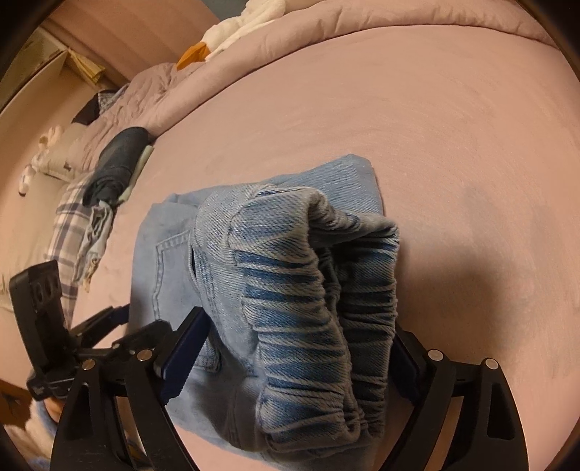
depth at pixel x=246, y=309: 0.06 m
depth at pixel x=220, y=134: 0.29 m
depth at pixel x=155, y=274: 0.17 m
depth at pixel x=116, y=268: 0.32 m
depth at pixel x=139, y=170: 0.46 m
depth at pixel x=245, y=78: 0.36 m
